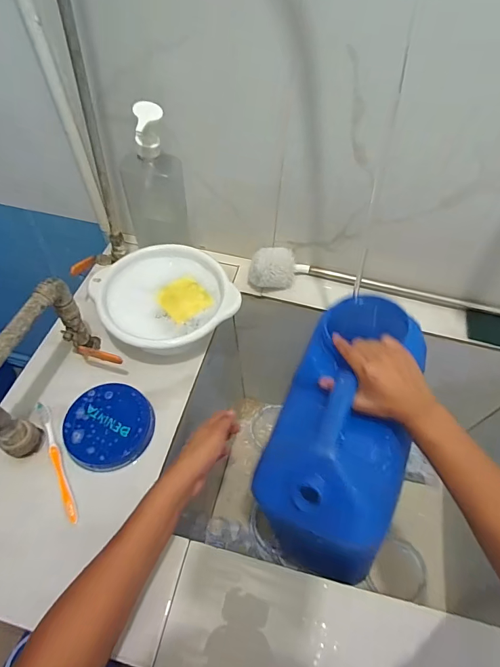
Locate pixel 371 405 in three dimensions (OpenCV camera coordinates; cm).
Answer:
(14.5, 8.6, 46.5)

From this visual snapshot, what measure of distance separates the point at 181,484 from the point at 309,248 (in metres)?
0.461

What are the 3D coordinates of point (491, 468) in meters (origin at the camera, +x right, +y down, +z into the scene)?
(0.242, 0.136, 0.390)

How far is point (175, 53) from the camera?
535 millimetres

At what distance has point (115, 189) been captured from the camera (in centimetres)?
68.8

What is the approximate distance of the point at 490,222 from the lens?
57.5cm

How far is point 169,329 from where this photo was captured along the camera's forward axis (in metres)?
0.597

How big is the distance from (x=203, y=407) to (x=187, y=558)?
0.857ft

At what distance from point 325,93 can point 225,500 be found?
82.0 cm

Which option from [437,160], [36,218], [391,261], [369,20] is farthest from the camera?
[36,218]

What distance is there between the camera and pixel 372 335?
1.834ft

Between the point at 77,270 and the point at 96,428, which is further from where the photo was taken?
the point at 77,270

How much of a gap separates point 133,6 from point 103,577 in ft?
2.172

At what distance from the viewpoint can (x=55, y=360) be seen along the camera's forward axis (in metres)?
0.620

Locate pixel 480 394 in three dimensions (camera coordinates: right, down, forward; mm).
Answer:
(465, 124, 786)

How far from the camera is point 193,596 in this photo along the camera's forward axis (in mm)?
466

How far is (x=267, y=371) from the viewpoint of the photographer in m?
1.044

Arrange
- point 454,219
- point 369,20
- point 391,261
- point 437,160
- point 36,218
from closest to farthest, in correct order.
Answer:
point 369,20
point 437,160
point 454,219
point 391,261
point 36,218

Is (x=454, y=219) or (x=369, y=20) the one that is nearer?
(x=369, y=20)

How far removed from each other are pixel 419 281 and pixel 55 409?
627mm

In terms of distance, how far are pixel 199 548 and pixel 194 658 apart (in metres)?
0.109

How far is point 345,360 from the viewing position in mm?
486
